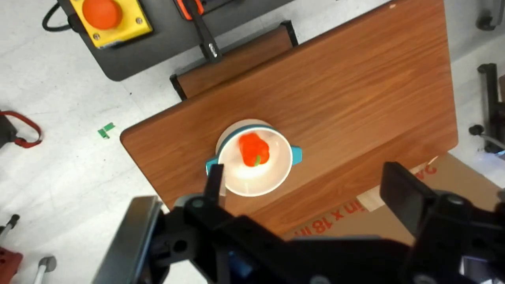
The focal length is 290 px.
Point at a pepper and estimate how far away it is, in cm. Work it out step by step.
Pixel: (255, 148)
Endpoints: (240, 152), (268, 145)
Size in pixels = √((268 − 240)² + (152 − 145)²) = 29 px
Physical size ≈ 4.7 cm
Distance from the camera = focal length × physical size ÷ size in pixels = 290 × 4.7 ÷ 29 = 47.0 cm
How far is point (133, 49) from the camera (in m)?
0.434
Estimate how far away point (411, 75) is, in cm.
55.5
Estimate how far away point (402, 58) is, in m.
0.537
